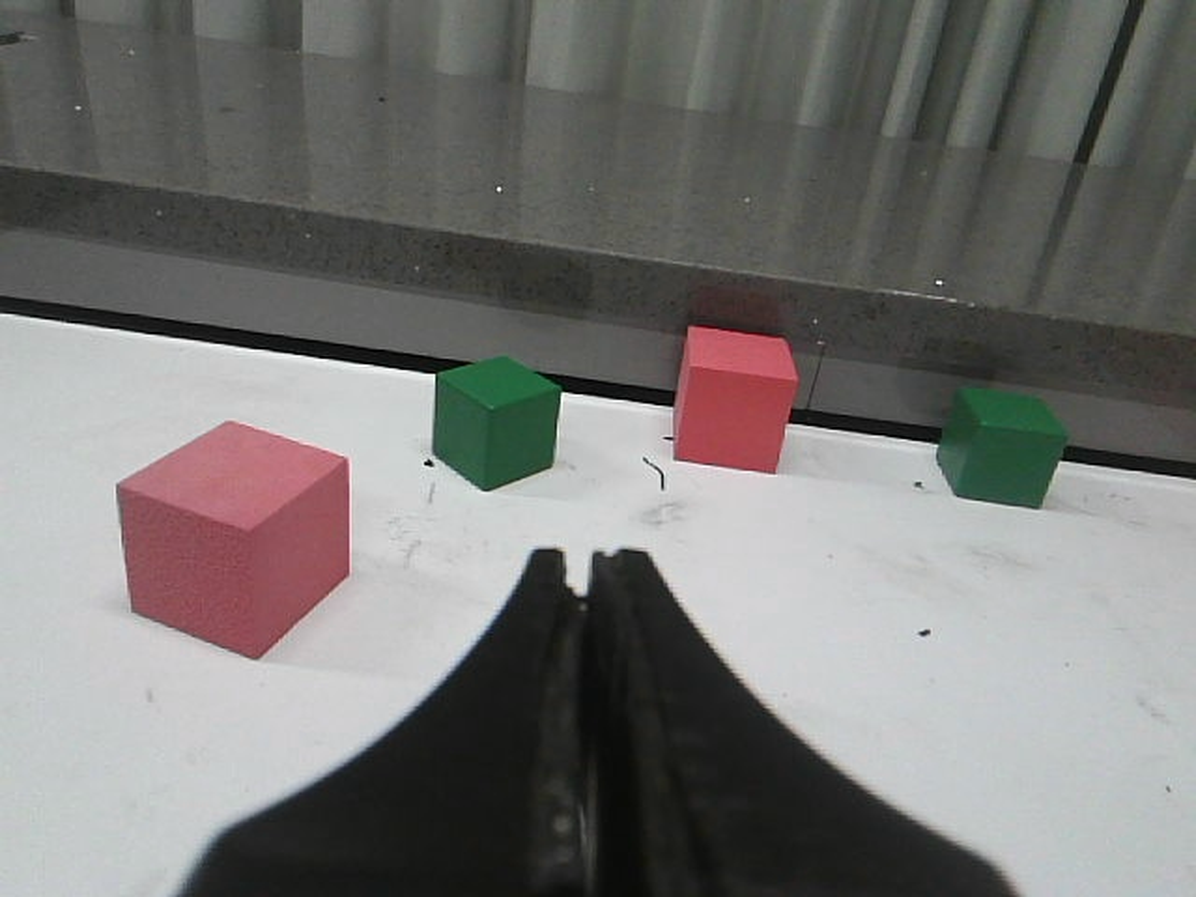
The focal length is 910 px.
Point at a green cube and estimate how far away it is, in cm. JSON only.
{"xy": [496, 406], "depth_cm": 45.2}
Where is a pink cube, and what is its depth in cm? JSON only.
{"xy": [234, 522], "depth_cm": 32.3}
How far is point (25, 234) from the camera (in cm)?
57.5
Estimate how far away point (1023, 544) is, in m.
0.489
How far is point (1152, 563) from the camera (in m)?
0.487
